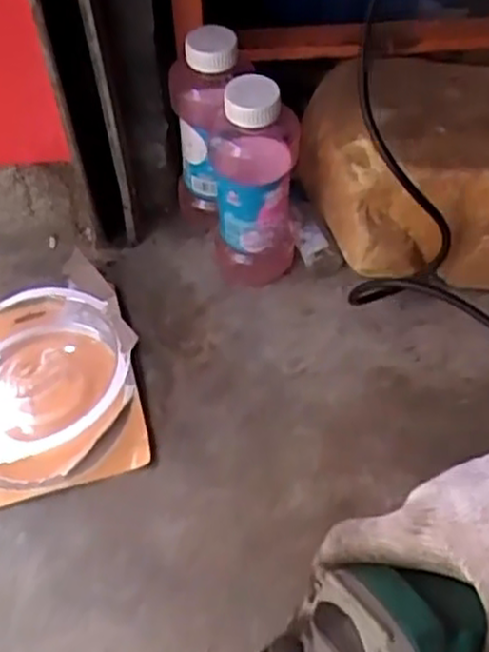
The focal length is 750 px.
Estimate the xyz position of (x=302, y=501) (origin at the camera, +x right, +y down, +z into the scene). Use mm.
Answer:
(43, 129, 565)

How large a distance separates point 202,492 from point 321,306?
0.679 ft

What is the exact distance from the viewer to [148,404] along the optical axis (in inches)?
24.45

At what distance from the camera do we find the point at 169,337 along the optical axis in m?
0.660

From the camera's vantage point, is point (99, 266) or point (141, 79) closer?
point (141, 79)

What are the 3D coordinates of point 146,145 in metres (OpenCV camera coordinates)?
(-0.088, -0.164, 0.677)

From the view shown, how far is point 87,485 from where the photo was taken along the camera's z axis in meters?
0.586

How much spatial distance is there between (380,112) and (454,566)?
1.355ft

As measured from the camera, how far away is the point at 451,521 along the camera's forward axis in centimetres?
34.2

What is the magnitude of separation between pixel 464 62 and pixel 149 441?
0.445 meters

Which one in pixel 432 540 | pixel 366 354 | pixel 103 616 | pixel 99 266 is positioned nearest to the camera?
pixel 432 540

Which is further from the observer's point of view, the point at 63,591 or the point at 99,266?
the point at 99,266

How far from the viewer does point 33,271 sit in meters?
0.718

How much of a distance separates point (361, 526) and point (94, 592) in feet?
0.818

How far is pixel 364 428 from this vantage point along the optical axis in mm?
606

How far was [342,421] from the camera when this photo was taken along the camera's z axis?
60.8 centimetres

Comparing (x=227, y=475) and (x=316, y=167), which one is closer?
(x=227, y=475)

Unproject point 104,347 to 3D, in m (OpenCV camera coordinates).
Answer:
(-0.120, 0.018, 0.647)

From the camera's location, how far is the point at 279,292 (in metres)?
0.696

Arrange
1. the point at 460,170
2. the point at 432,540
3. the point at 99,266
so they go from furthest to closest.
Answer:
the point at 99,266 > the point at 460,170 > the point at 432,540

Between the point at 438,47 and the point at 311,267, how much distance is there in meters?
0.243

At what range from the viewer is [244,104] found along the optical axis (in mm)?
543

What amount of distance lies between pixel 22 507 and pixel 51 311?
0.554ft
